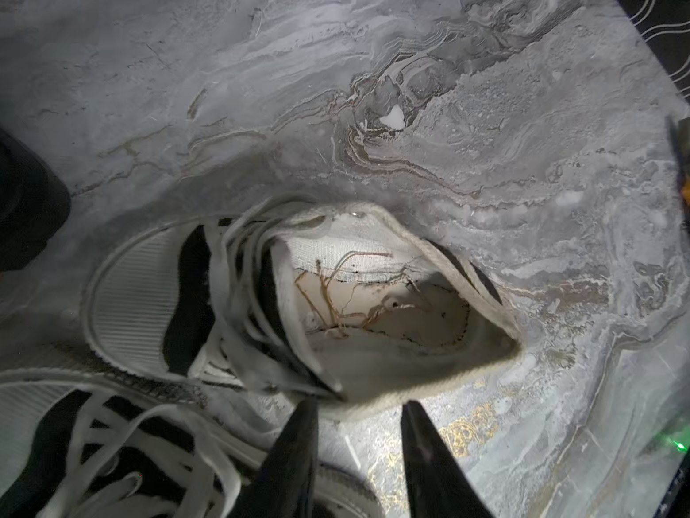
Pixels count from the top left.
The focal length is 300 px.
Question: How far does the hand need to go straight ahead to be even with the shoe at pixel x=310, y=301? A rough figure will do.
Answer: Approx. 0.11 metres.

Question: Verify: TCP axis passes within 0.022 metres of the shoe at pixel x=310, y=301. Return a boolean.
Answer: False

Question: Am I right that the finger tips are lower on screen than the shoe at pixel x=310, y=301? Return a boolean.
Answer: True.

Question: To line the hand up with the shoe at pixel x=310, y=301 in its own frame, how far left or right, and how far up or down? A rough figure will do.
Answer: Left 0.04 metres, down 0.04 metres.

